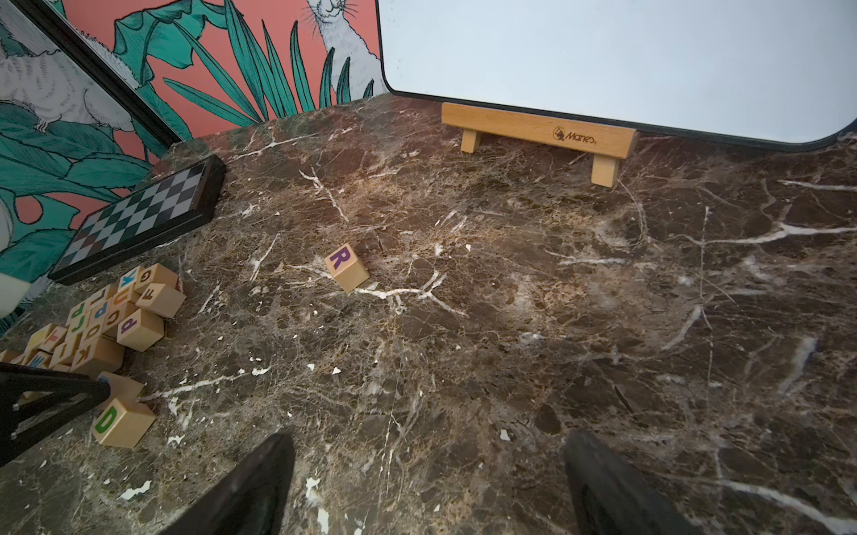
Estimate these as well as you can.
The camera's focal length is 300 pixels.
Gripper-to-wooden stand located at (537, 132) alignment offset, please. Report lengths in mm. right 103, up 74
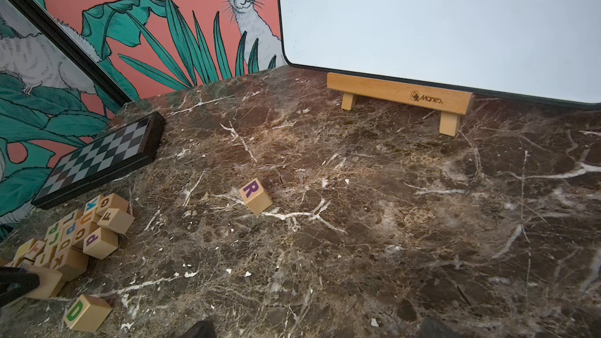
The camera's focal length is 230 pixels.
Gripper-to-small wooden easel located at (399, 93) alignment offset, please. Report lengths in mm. right 105, up 73
